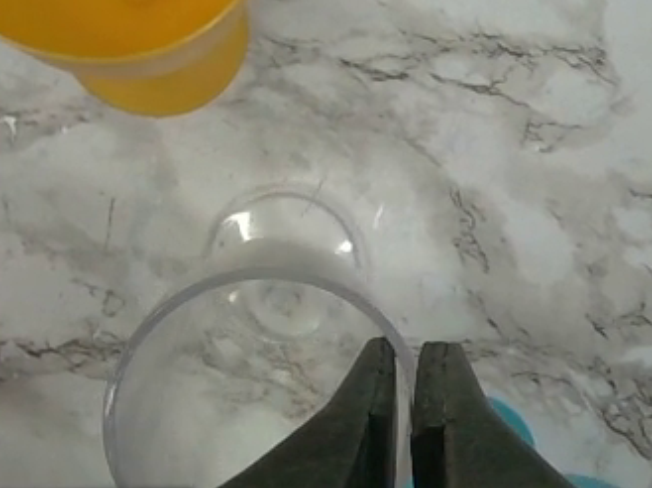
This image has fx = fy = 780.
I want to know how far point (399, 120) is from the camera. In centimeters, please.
34.8

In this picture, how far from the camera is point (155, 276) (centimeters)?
34.1

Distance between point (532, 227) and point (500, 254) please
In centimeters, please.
2.0

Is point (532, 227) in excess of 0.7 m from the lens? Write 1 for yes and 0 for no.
0

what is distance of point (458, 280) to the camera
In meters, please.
0.356

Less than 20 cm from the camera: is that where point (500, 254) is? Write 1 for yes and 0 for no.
0

